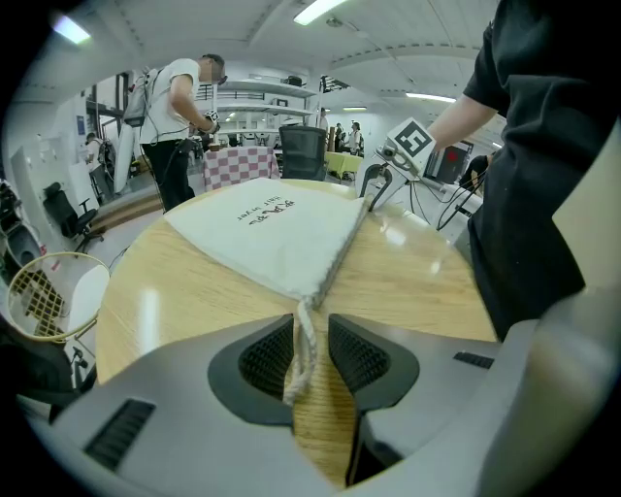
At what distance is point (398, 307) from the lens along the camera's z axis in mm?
131

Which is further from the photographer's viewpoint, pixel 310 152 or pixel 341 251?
pixel 310 152

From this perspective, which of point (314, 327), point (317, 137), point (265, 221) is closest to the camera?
point (314, 327)

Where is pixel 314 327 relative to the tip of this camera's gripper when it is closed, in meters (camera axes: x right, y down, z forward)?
(-0.005, 0.019, 0.008)

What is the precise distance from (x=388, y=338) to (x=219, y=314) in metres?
0.125

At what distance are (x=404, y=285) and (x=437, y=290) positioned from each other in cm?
5.2

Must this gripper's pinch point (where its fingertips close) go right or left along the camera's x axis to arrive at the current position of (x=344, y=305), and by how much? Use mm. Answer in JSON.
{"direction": "right", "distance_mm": 23}

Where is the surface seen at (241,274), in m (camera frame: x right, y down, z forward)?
(-0.071, 0.030, 0.139)

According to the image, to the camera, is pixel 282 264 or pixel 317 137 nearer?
pixel 282 264

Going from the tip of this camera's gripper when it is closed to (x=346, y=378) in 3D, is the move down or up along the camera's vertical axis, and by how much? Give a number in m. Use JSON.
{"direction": "down", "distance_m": 0.046}

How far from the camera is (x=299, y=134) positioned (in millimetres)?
1311

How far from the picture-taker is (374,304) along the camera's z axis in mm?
133

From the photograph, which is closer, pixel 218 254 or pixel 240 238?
pixel 218 254

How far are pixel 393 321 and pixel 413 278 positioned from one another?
7.8cm

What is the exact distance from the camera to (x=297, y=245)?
17.7 centimetres

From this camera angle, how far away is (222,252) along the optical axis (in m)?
0.155

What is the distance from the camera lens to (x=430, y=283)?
0.158 metres

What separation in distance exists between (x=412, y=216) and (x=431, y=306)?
0.864 ft

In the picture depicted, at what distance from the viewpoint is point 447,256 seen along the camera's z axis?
210mm

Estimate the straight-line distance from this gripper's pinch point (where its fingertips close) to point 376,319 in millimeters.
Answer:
56

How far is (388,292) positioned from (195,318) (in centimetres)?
18.8

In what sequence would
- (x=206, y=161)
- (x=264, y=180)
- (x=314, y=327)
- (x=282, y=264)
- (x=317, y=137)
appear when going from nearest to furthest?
(x=314, y=327), (x=282, y=264), (x=264, y=180), (x=206, y=161), (x=317, y=137)

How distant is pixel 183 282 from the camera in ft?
0.391

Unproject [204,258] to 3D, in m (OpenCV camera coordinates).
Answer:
(-0.124, 0.016, 0.148)

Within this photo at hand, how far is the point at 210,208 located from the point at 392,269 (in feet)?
1.027

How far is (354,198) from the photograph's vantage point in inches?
13.99

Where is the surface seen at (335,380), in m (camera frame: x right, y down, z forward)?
(0.020, 0.112, 0.094)
